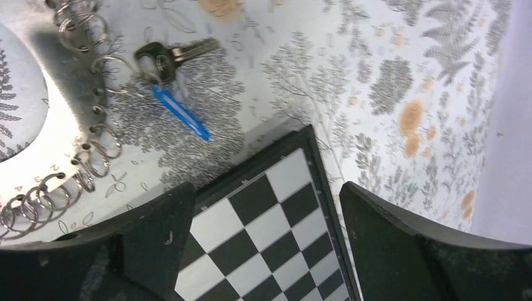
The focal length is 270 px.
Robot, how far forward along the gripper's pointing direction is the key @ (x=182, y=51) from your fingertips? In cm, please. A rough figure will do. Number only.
8
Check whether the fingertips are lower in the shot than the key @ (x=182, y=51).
yes
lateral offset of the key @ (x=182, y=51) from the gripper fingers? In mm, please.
left by 54
